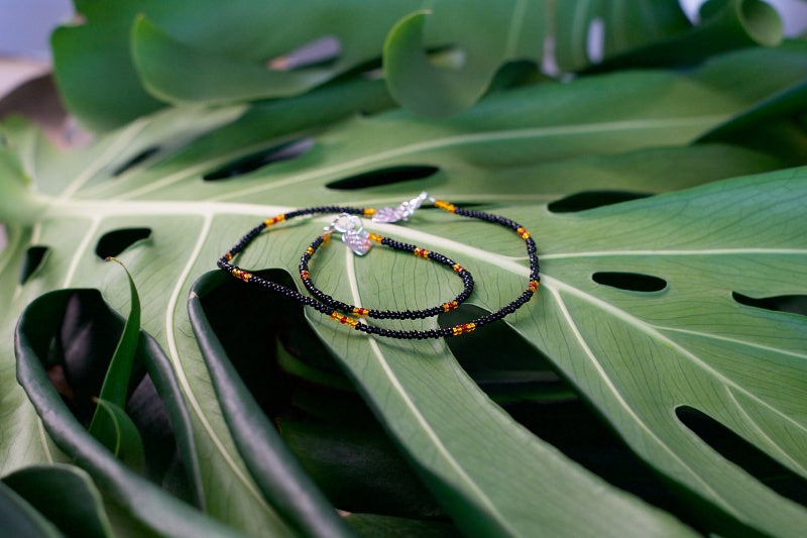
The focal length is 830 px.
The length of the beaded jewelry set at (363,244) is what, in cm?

I'd put the beaded jewelry set at (363,244) at 8.9 centimetres.

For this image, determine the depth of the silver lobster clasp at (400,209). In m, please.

Roughly 0.257 metres from the viewpoint.

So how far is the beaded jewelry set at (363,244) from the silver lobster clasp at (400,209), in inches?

roughly 0.9 inches

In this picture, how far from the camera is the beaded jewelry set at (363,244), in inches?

Estimated at 9.5 inches.

